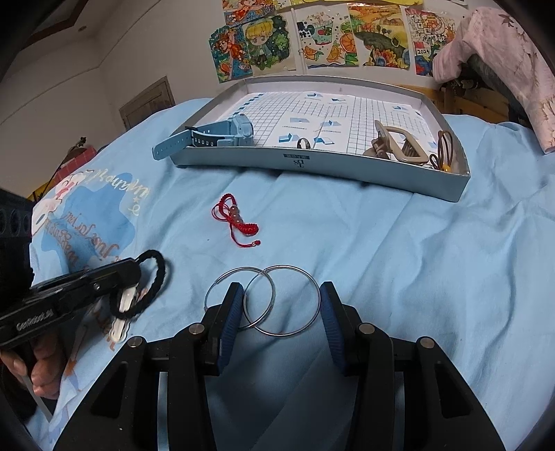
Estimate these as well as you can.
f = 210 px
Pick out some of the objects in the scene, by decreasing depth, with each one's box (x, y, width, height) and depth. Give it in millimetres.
blue wristwatch: [152, 114, 102, 46], 199 mm
red string bracelet: [212, 193, 49, 55], 188 mm
white shallow box: [170, 75, 300, 127], 140 mm

